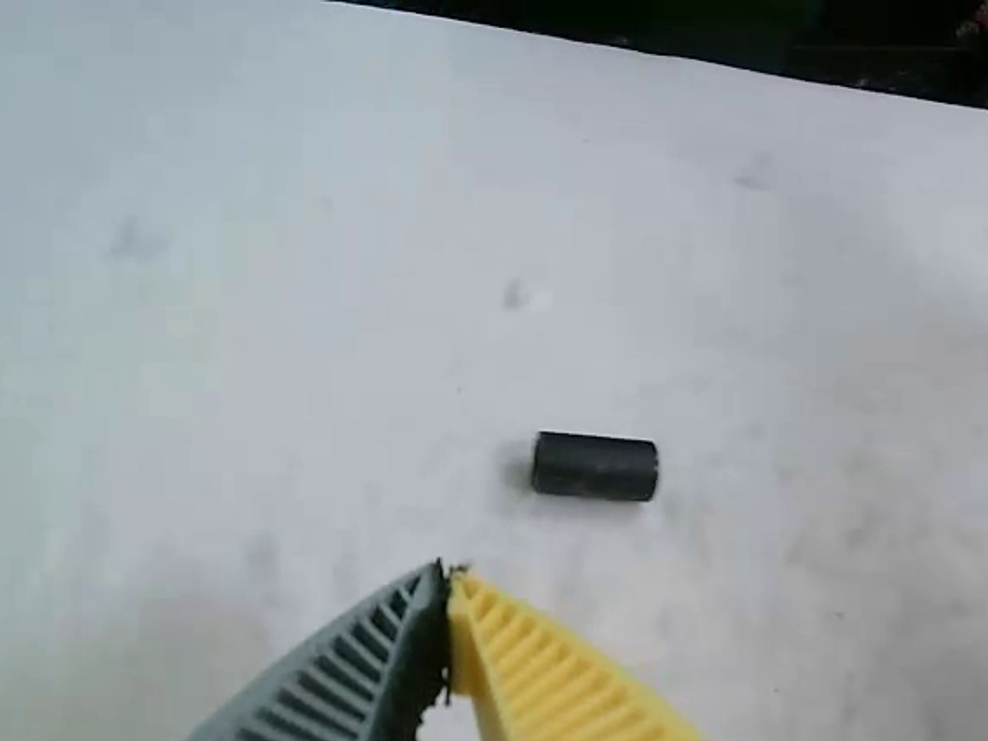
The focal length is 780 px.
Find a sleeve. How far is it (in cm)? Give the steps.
Pixel: (595, 467)
Opposite edges: (532, 462), (659, 473)
Size in the image = √((659 − 532)² + (473 − 462)²) = 127 px
True size ≈ 3.7 cm
Depth = focal length × true size ÷ size in the image = 780 × 3.7 ÷ 127 = 22.7 cm
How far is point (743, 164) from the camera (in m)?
0.364
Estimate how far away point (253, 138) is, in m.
0.346
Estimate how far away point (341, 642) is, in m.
0.107
